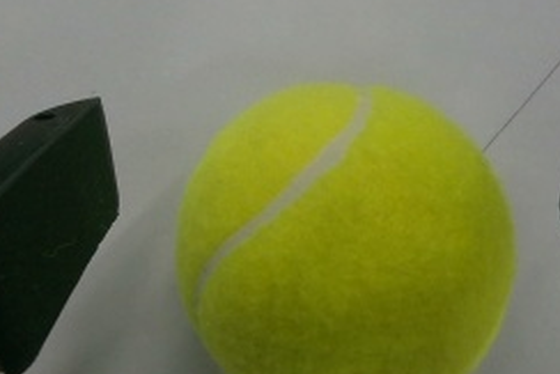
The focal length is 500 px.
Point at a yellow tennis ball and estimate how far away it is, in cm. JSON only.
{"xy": [347, 253], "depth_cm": 7.1}
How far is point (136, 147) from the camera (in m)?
0.13
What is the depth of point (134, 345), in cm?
12.0
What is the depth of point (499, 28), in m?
0.16
